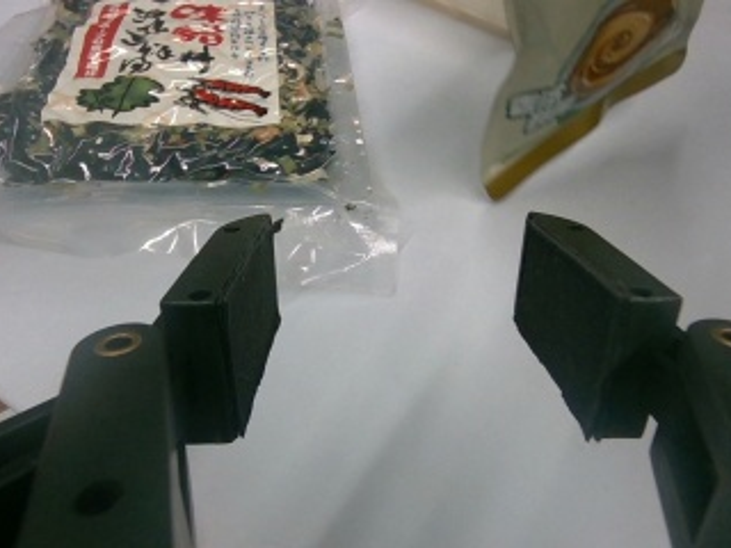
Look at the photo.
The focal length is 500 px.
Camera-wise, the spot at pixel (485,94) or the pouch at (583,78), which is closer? The pouch at (583,78)
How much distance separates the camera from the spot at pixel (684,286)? 20.0 cm
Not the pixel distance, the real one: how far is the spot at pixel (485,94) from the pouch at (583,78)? 9.3 cm
